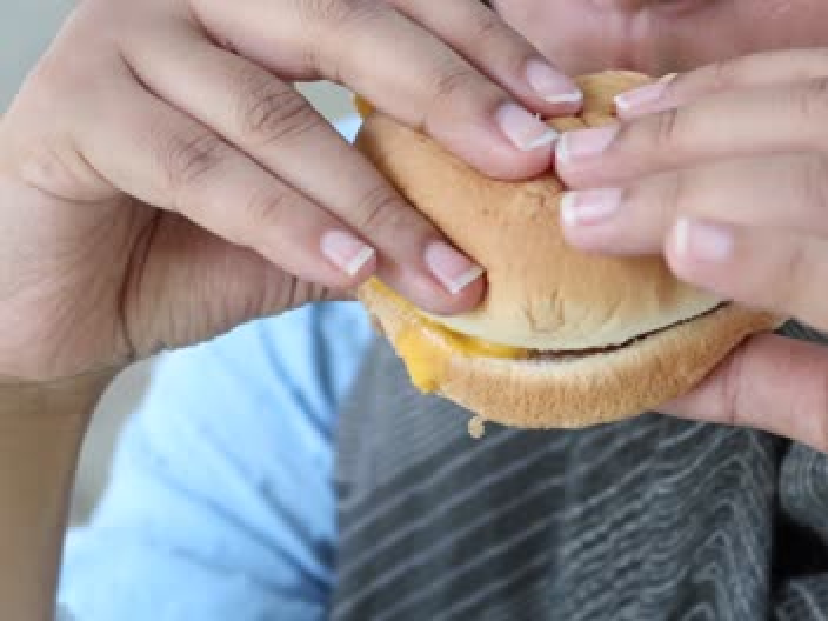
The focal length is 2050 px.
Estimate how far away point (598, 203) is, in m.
0.441
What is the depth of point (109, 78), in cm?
53.3
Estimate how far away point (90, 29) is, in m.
0.543
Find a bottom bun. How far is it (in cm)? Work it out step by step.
Location: (577, 372)
Endpoints: (403, 358), (775, 325)
Size in the image = sqrt((775 - 403)**2 + (358 - 325)**2) = 373 px
Physical size ~ 9.0 cm
Depth = focal length * physical size / size in the image = 2050 * 9.0 / 373 = 49.5 cm
